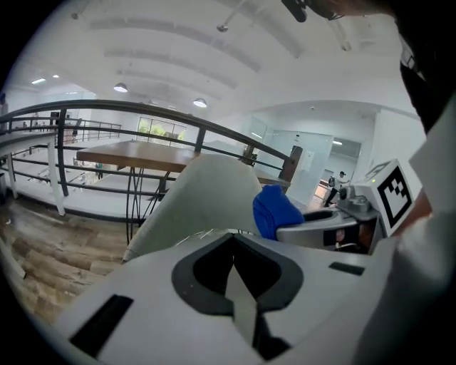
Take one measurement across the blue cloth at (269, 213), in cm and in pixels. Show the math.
Actual size ≈ 5.5 cm
Endpoints: (255, 222), (289, 201)
Size in pixels = √((289 - 255)² + (222 - 201)²) = 40 px
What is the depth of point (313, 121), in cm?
253.3
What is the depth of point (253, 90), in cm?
268.1
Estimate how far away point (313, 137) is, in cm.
287.9
